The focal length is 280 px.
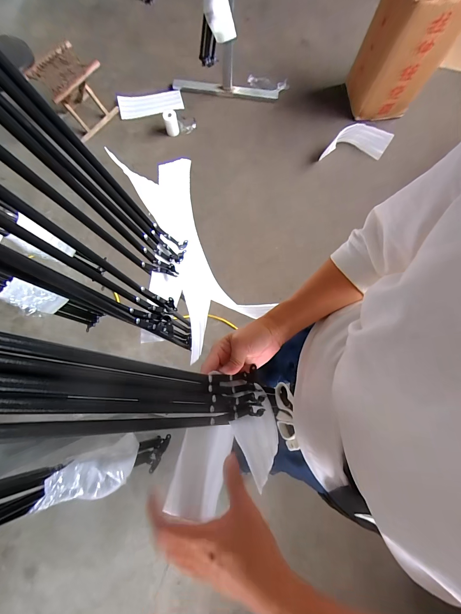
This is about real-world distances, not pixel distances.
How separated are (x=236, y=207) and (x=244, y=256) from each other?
0.947 ft

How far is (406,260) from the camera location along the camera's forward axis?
0.946 feet

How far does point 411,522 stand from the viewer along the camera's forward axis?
17.6cm

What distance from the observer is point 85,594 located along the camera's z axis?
1.077 m

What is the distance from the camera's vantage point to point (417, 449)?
180mm

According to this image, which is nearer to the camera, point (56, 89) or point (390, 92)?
point (56, 89)

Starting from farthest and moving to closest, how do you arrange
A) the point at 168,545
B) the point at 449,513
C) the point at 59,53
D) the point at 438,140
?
the point at 438,140, the point at 59,53, the point at 168,545, the point at 449,513

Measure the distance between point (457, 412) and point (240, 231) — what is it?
54.02 inches

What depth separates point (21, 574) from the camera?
43.43 inches

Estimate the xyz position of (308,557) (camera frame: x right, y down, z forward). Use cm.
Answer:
(31.0, 100.3, 110.3)

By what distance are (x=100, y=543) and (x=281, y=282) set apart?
150.5 cm

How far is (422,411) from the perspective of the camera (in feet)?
0.588

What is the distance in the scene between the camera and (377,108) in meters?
1.489

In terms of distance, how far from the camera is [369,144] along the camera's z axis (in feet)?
4.901

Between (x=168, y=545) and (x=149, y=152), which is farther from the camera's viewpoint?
(x=149, y=152)

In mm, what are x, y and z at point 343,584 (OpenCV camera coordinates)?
(431, 1064, 1056)

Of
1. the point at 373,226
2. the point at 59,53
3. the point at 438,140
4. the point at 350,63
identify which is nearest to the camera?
the point at 373,226

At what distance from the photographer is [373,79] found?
145.1cm

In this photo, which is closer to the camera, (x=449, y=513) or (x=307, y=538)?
(x=449, y=513)

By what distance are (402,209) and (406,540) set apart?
27.6cm

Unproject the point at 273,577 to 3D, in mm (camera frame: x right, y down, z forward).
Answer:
(36, 225, 228)

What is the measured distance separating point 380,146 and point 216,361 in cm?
169.7

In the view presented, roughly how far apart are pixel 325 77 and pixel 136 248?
2407 mm
